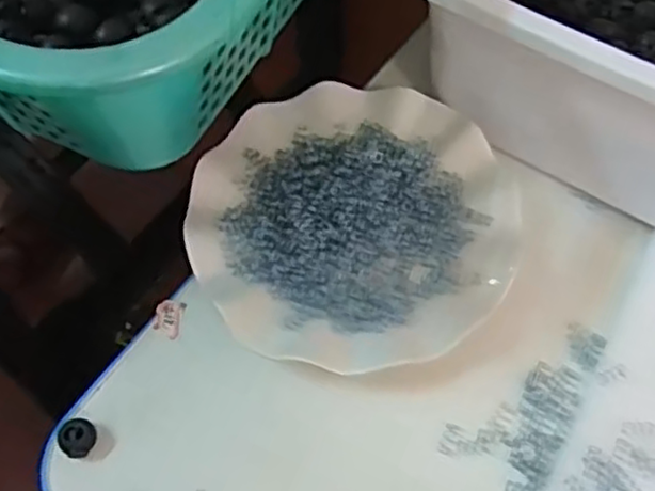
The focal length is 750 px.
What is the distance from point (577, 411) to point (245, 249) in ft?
0.652

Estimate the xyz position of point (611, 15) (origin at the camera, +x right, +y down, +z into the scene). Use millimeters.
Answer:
(174, -139, 449)

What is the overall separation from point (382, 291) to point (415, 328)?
30mm

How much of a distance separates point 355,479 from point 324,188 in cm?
16.0

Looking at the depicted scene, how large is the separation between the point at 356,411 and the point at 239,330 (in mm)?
74

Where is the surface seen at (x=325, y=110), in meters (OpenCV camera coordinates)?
(0.001, -0.083, 0.470)

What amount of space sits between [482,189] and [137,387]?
223 millimetres

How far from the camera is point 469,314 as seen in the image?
396mm

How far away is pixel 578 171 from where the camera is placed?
0.432m

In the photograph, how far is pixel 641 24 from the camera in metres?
0.434

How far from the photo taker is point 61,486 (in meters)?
0.372

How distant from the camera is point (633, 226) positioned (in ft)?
1.441

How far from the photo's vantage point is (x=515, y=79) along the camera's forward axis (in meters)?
0.406

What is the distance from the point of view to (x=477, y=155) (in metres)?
0.445

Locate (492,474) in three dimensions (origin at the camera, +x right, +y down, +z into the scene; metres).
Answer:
(0.084, 0.116, 0.367)

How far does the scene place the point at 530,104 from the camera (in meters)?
0.415

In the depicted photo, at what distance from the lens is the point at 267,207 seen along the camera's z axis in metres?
0.426

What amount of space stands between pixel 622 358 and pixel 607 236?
7.8 cm
